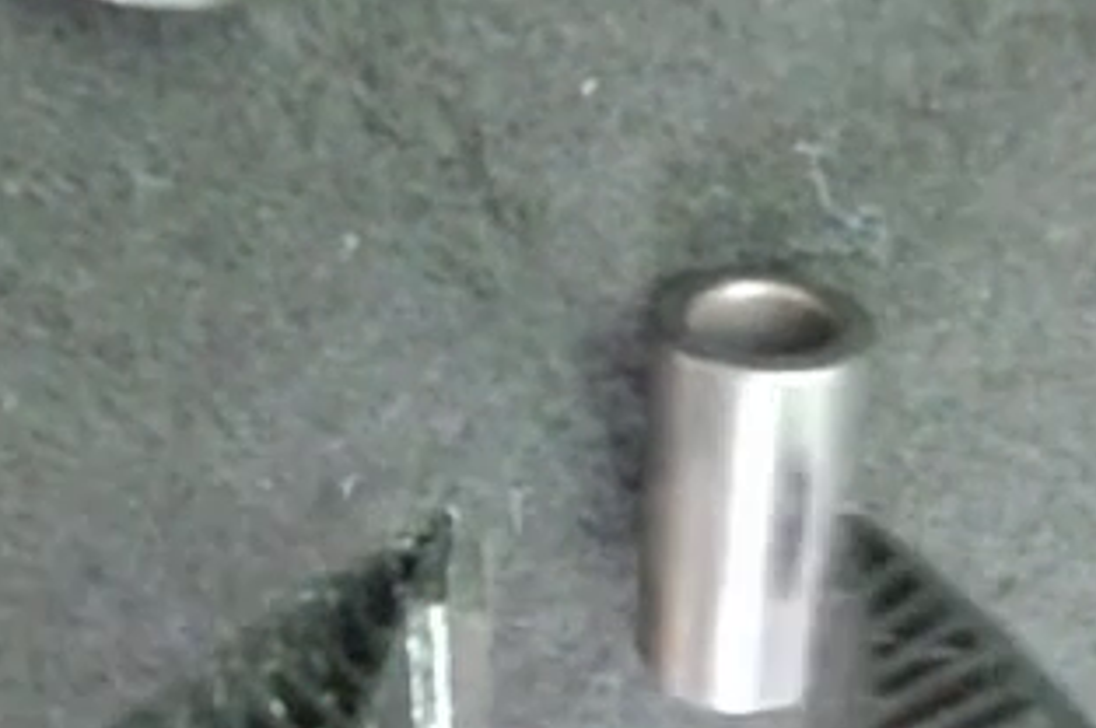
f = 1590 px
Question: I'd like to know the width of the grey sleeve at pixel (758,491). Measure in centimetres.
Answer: ~1.7 centimetres

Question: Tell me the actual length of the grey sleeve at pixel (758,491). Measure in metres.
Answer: ~0.040 metres

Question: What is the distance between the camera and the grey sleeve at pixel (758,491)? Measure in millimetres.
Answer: ~133 millimetres

